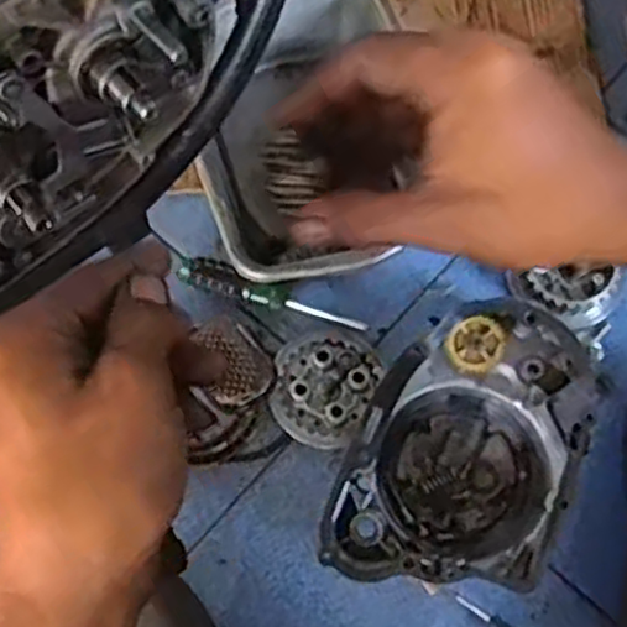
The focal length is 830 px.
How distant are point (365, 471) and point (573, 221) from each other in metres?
0.430

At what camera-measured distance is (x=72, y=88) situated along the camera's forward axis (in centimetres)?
43.7

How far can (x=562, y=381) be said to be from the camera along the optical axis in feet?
2.262

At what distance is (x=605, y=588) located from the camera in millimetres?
717

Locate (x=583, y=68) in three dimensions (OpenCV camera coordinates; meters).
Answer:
(0.276, -0.251, 0.887)

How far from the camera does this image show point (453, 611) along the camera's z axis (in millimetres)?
708

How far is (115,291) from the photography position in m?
0.284

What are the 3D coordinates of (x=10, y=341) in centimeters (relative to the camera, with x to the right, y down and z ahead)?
(-9.2, 0.9, 24.6)

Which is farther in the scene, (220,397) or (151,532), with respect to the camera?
(220,397)

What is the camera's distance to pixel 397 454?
0.738 metres

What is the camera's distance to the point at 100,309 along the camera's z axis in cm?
27.5

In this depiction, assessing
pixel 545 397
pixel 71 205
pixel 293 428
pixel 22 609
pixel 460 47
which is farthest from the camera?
pixel 293 428

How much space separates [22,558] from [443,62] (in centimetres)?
20.5

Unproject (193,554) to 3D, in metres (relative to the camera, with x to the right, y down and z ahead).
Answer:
(-0.105, 0.211, 0.708)

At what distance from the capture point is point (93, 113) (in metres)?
0.472

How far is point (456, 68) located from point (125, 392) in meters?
0.153

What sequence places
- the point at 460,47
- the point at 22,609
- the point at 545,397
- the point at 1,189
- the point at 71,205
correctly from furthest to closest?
the point at 545,397 → the point at 71,205 → the point at 1,189 → the point at 460,47 → the point at 22,609

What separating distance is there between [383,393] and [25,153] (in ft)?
1.167

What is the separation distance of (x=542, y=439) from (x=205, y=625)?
0.315 meters

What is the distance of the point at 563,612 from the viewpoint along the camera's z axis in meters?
0.712

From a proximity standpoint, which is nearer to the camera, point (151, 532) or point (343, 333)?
point (151, 532)
